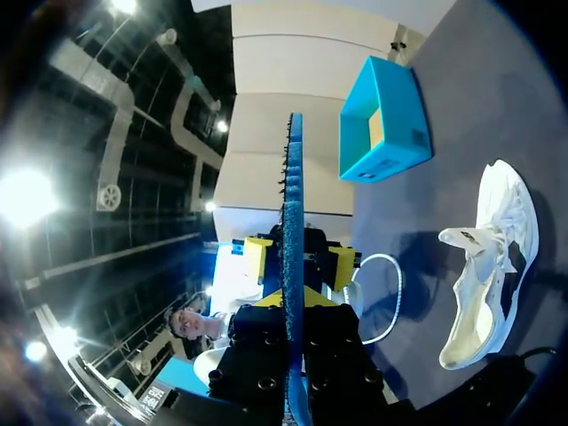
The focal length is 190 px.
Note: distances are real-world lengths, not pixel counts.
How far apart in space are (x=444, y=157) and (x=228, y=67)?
5.292m

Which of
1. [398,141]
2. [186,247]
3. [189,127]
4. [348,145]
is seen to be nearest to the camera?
[398,141]

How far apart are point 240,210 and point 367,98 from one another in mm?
1570

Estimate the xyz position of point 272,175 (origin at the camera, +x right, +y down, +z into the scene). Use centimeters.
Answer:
(-25.9, -45.0, 190.9)

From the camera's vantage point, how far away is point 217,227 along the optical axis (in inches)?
76.36

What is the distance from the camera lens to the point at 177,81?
2894 millimetres

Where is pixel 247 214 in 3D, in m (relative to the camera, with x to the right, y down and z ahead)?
(-0.501, -0.040, 1.846)

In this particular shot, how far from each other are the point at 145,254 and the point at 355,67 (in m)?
5.105

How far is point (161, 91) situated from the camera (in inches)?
102.82

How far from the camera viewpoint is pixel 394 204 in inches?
20.60

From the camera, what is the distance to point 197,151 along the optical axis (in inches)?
171.69

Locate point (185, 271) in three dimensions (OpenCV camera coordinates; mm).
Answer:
(-3169, 1511, 4521)

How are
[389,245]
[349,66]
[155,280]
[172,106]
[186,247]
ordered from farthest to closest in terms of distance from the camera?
[186,247]
[155,280]
[172,106]
[349,66]
[389,245]

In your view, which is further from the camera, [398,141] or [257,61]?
[257,61]

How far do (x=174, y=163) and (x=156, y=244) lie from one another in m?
2.002

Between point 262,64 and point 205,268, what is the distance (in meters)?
5.537

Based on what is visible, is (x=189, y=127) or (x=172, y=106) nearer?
(x=172, y=106)

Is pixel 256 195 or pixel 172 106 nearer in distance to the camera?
pixel 256 195

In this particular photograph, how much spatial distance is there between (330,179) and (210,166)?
4.448m

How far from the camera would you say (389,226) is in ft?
1.815

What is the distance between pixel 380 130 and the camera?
59.2cm

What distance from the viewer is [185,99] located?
133.26 inches

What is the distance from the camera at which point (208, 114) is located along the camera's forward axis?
433.2 cm
